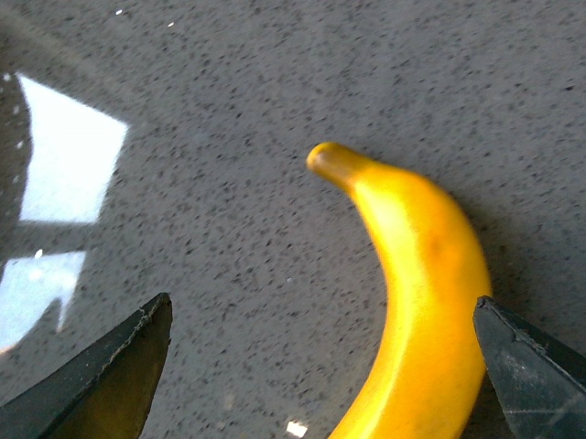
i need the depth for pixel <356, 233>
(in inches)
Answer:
Approximately 6.9in
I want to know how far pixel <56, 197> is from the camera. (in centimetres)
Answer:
Approximately 19.6cm
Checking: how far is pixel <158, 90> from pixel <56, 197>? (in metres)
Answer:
Approximately 0.081m
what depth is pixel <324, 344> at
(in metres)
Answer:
Approximately 0.177m
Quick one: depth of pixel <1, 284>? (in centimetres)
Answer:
Approximately 19.9cm
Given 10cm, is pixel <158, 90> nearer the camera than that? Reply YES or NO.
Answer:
NO
